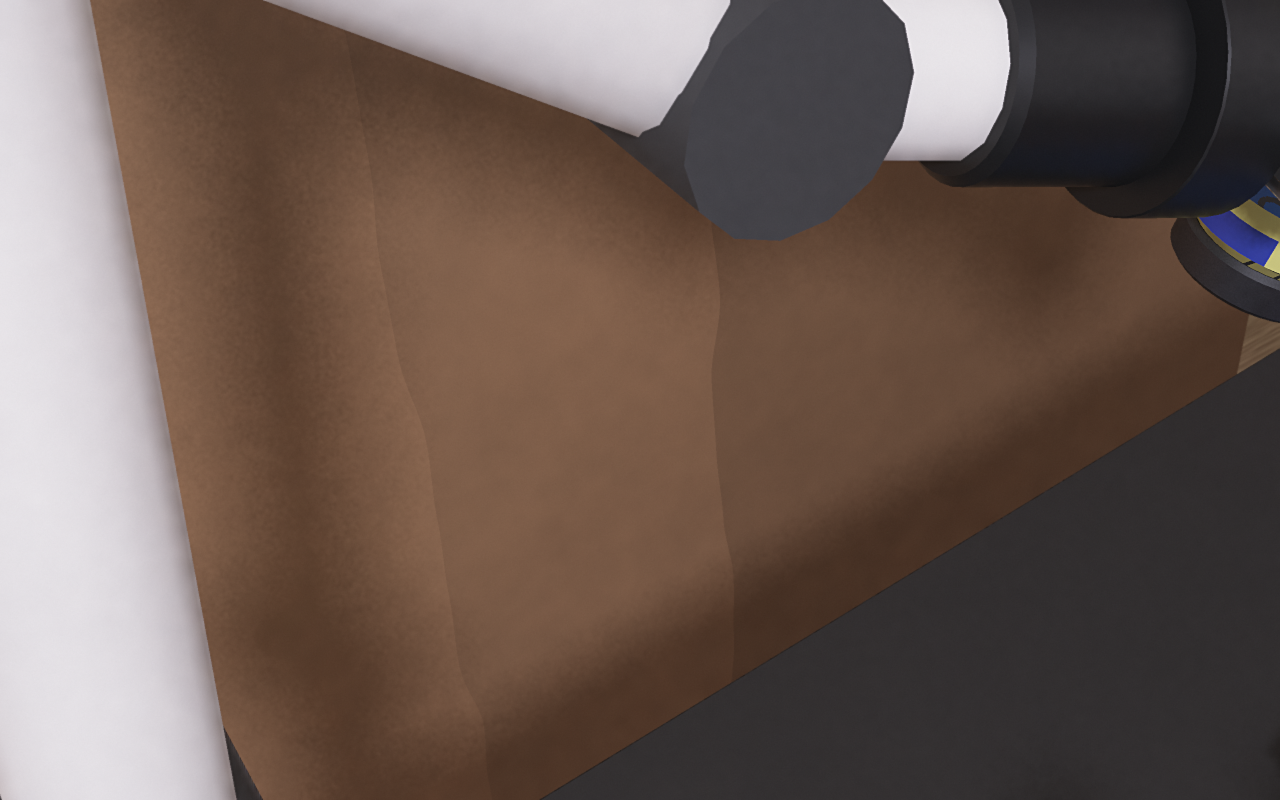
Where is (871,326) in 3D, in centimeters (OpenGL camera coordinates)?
(14.0, 4.4, -103.2)

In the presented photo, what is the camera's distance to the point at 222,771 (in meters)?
0.40

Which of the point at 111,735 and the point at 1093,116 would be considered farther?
the point at 1093,116

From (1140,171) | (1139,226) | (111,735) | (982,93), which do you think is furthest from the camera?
(1139,226)

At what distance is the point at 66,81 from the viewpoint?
0.28m

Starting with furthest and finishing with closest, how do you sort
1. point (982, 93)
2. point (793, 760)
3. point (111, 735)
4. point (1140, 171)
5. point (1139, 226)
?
point (1139, 226)
point (793, 760)
point (1140, 171)
point (982, 93)
point (111, 735)

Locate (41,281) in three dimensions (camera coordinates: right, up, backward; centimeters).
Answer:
(-10.3, 2.0, -29.4)

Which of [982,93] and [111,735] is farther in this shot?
[982,93]

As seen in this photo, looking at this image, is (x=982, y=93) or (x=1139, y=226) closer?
(x=982, y=93)

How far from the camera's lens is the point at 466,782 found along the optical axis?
102.5 cm

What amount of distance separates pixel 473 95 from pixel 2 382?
489 millimetres

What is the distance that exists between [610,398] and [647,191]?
0.12 meters

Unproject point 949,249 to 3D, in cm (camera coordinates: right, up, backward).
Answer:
(18.8, 9.2, -103.8)

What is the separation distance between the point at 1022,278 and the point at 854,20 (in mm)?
730

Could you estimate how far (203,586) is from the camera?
2.702 feet

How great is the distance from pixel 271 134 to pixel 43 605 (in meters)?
0.42

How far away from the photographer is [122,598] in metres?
0.34

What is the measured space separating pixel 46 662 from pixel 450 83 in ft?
1.51

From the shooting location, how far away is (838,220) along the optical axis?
0.96 m

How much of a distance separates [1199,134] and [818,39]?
0.408 feet

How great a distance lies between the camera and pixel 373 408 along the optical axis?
83.0 centimetres

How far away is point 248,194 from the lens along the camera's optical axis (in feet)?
2.38

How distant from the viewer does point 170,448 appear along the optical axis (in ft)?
1.13
